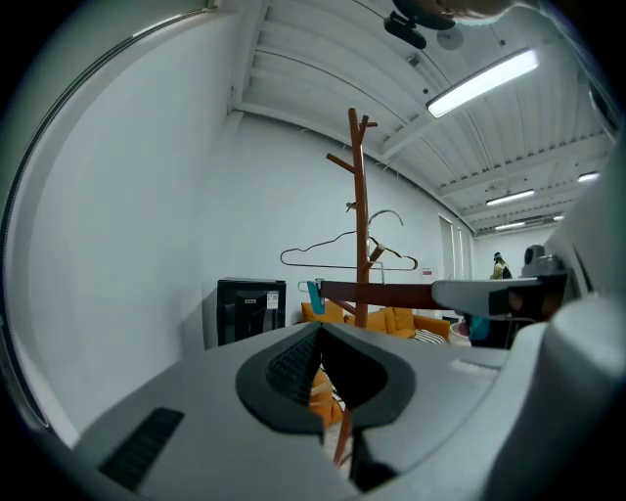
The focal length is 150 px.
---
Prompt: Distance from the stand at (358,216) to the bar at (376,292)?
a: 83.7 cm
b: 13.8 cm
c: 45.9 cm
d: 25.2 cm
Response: d: 25.2 cm

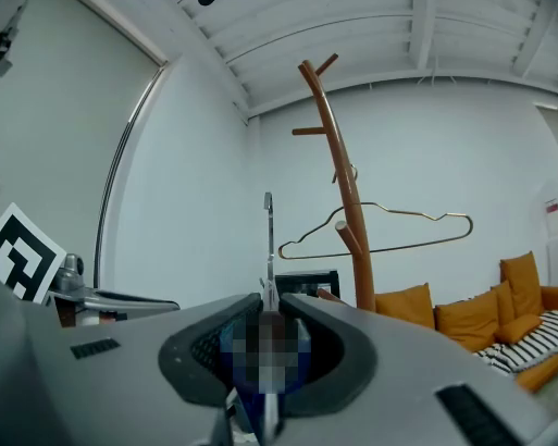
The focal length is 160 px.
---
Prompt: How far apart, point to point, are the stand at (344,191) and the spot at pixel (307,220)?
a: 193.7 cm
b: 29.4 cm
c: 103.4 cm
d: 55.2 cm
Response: c: 103.4 cm

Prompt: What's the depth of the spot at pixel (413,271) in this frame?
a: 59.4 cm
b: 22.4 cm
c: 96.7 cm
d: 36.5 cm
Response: c: 96.7 cm

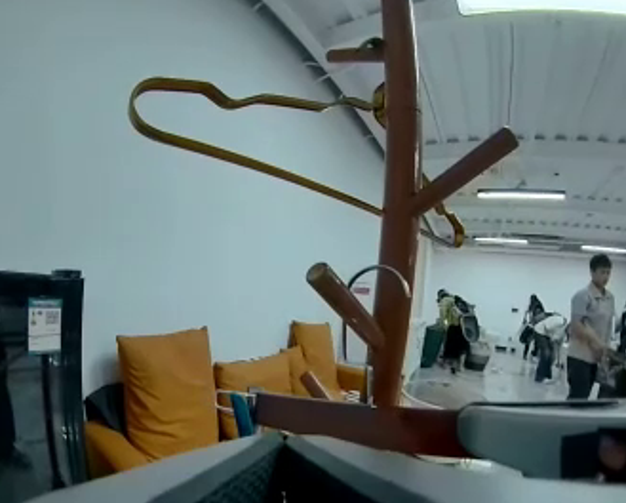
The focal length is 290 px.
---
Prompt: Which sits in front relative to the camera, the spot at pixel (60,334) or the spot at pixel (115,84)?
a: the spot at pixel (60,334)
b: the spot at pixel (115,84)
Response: a: the spot at pixel (60,334)

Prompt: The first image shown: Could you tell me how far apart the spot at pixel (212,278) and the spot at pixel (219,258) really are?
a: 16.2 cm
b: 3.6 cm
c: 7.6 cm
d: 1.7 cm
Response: a: 16.2 cm

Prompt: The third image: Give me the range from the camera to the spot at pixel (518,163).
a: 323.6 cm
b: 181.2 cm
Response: a: 323.6 cm

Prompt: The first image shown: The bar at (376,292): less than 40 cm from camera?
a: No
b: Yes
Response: b: Yes

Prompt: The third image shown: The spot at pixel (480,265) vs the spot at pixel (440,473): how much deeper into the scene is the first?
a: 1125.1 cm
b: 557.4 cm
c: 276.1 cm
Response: b: 557.4 cm

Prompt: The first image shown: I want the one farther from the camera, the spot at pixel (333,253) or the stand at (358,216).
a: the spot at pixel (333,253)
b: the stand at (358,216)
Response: a: the spot at pixel (333,253)

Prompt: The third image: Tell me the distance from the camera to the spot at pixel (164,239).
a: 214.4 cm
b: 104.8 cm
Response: b: 104.8 cm

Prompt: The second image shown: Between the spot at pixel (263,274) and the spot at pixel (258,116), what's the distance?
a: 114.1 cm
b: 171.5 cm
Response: b: 171.5 cm

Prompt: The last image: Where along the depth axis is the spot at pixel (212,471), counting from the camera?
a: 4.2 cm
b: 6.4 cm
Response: b: 6.4 cm

